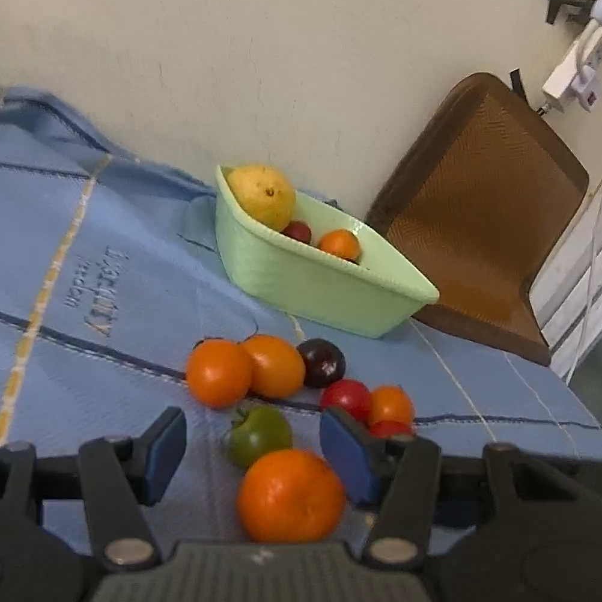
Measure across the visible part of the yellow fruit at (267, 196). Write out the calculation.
Actual size ≈ 6.1 cm
Edges: (238, 167), (290, 219)
Size in pixels = √((290 - 238)² + (219 - 167)²) = 74 px
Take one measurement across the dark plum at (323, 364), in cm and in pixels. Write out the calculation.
Actual size ≈ 2.6 cm
Edges: (317, 338), (328, 385)
Size in pixels = √((328 - 317)² + (385 - 338)²) = 48 px
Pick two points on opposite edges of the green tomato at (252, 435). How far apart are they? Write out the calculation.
Actual size ≈ 2.7 cm
Edges: (226, 449), (286, 418)
Size in pixels = √((286 - 226)² + (449 - 418)²) = 68 px
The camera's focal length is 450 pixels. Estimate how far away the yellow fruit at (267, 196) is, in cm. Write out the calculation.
Depth = focal length × actual size / size in pixels = 450 × 6.1 / 74 = 37.1 cm
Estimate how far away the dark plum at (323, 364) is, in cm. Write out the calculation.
Depth = focal length × actual size / size in pixels = 450 × 2.6 / 48 = 24.4 cm
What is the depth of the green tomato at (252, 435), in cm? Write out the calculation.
Depth = focal length × actual size / size in pixels = 450 × 2.7 / 68 = 17.9 cm
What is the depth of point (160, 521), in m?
0.140
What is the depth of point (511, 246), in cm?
57.6
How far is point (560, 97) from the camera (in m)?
0.413
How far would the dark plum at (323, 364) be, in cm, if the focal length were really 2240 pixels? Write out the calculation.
Depth = focal length × actual size / size in pixels = 2240 × 2.6 / 48 = 121.3 cm
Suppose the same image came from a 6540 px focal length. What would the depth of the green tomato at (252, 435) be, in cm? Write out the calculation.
Depth = focal length × actual size / size in pixels = 6540 × 2.7 / 68 = 259.7 cm
